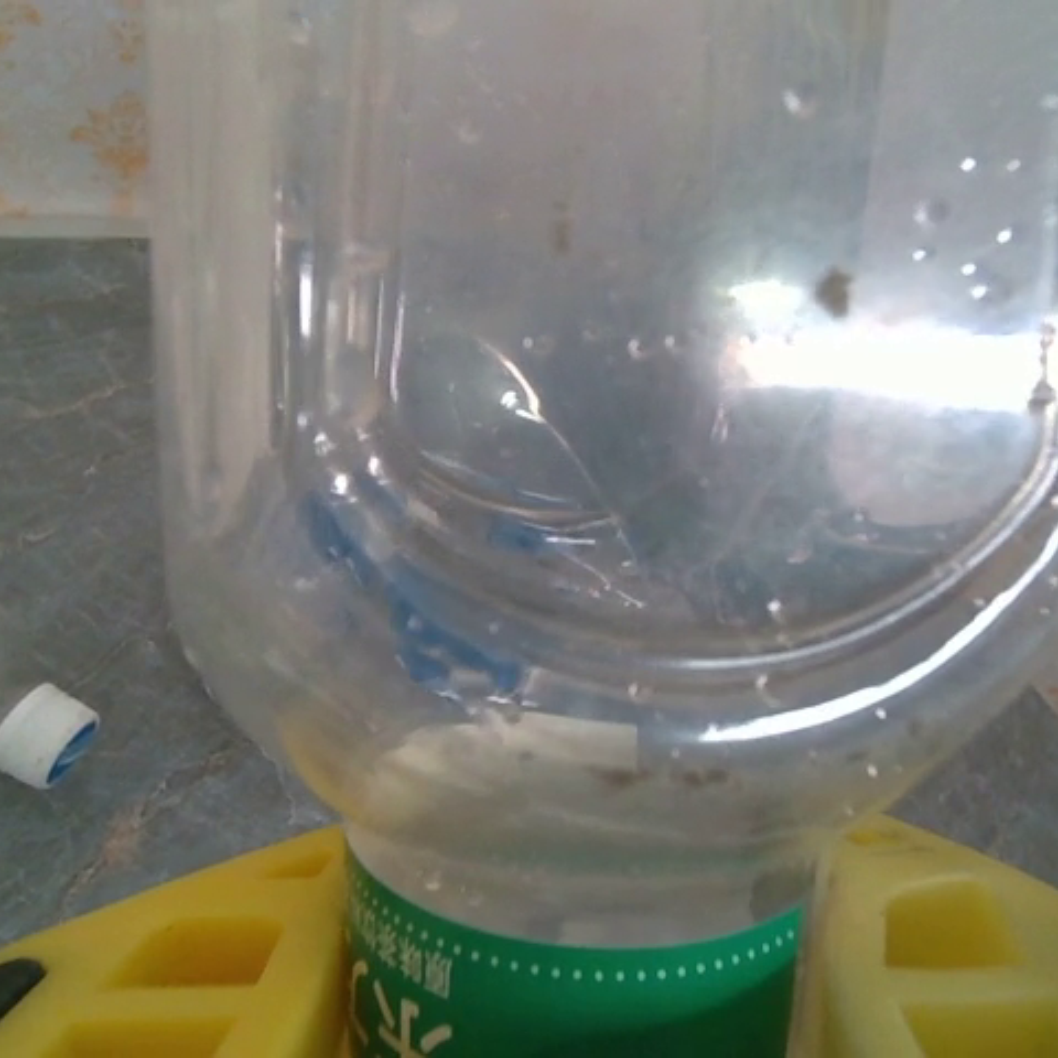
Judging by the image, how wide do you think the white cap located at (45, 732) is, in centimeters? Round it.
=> 3
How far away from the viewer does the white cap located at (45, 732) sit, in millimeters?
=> 286
